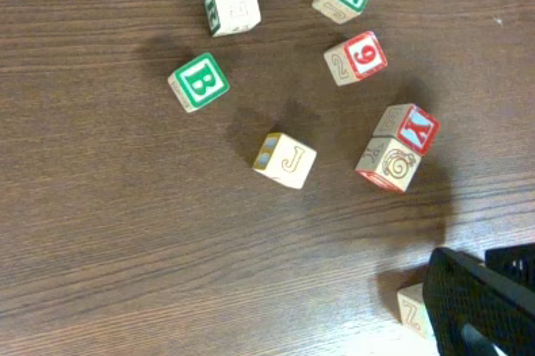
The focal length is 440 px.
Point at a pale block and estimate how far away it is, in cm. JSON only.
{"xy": [285, 159], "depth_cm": 31.3}
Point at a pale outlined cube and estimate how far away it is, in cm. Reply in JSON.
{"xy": [230, 2], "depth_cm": 31.2}
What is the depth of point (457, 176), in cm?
38.0
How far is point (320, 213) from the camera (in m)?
0.349
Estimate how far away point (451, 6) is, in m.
0.392
